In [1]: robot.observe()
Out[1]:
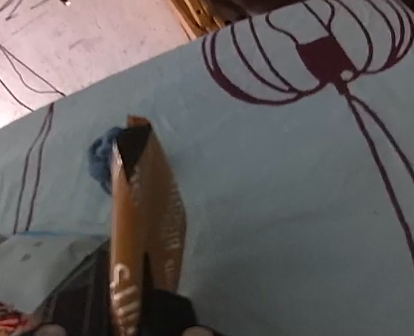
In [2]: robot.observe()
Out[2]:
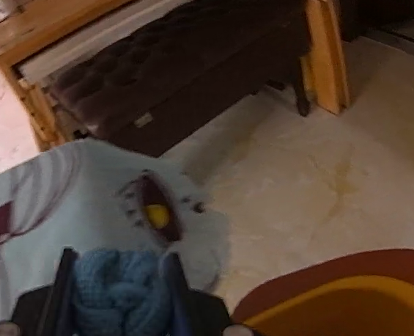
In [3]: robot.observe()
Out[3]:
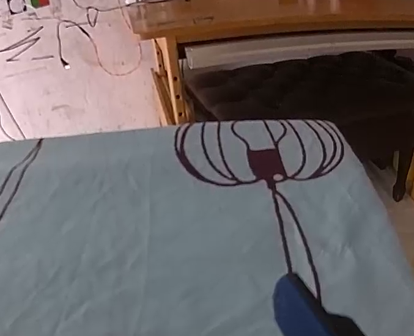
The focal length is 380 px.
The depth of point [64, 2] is 51.5 inches.
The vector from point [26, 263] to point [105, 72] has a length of 54.3 inches.
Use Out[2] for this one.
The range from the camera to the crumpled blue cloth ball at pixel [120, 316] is 3.7 inches.
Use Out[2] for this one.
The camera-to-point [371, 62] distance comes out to 62.5 inches.
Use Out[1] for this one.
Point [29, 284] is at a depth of 5.7 inches.
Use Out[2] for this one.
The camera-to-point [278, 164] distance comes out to 51.2 inches.
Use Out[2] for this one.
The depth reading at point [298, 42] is 48.0 inches.
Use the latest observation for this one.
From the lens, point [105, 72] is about 58.0 inches away.
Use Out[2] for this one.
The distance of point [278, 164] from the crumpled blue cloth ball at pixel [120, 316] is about 48.7 inches.
